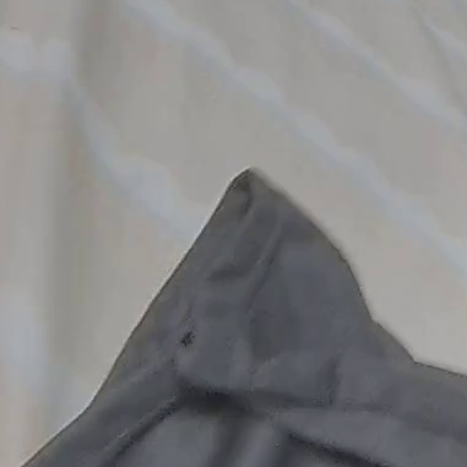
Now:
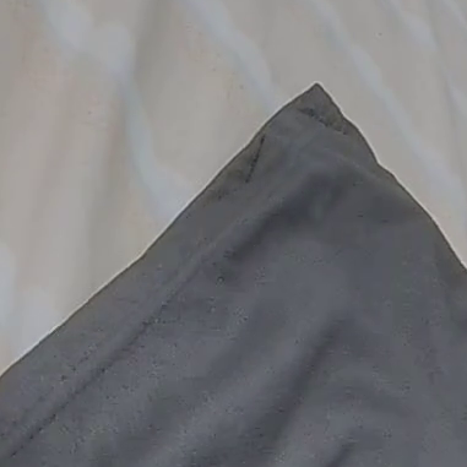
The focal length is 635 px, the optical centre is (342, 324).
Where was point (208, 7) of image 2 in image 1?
[152, 8]
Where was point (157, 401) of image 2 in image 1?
[158, 376]
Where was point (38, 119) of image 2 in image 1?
out of view
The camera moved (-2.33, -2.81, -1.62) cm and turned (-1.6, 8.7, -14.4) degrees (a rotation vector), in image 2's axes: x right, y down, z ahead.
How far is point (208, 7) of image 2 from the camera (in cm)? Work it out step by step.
Match in image 1: (152, 8)
Lens distortion: too large to triangulate
Depth: about 24.2 cm
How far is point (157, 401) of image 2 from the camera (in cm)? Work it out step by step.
Match in image 1: (158, 376)
Lens distortion: small
Corrected for the turn = (158, 376) rotated by (1.6, -8.7, 14.4) degrees = (44, 298)
Shift in x = 44 - 157 = -113 px
Pixels from centre = 44 - 342 = -298 px
Depth = (focal length * move right - pixels from centre * move ahead) / shift = (635 * (-2.33) - (-298) * (-1.62)) / (-113) = (-1479.55 - 482.76) / (-113) = -1962.31 / (-113) = 17.4 cm
